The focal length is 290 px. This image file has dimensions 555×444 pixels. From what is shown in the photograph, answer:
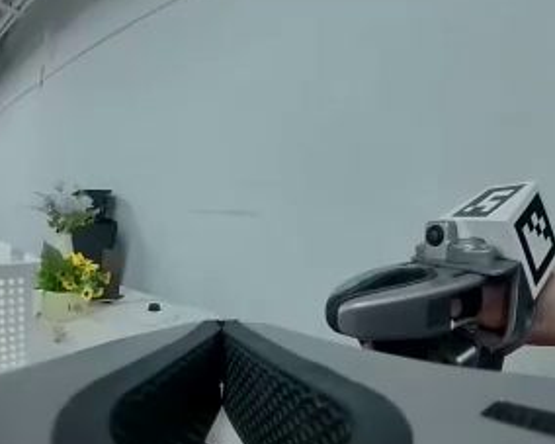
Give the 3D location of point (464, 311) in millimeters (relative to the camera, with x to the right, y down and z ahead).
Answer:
(131, 64, 197)

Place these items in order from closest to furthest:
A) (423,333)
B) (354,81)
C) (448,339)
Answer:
1. (423,333)
2. (448,339)
3. (354,81)

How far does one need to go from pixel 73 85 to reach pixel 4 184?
1.68 metres

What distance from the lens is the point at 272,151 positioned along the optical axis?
39.90 inches

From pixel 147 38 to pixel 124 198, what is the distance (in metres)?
0.89

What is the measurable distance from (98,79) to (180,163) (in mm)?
981

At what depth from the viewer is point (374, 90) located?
0.87 meters

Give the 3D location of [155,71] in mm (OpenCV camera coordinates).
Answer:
(-595, -751, 1262)

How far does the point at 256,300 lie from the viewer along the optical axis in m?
1.05

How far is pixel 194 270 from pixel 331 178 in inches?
25.54

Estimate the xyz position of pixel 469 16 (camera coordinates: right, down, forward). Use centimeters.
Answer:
(62.4, -59.5, 72.7)

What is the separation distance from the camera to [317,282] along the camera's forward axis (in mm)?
958

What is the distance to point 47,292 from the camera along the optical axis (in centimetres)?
61.9

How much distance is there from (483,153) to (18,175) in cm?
325.3

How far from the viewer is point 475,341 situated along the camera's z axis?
0.22 meters

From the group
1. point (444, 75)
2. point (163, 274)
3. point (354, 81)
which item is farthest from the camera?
point (163, 274)

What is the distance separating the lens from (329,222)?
939 mm

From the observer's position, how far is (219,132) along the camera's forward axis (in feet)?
3.62

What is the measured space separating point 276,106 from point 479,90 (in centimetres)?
64.8

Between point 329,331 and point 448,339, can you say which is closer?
point 448,339

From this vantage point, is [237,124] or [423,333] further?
[237,124]

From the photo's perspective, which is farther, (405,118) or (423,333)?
(405,118)

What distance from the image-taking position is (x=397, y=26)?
2.685 ft
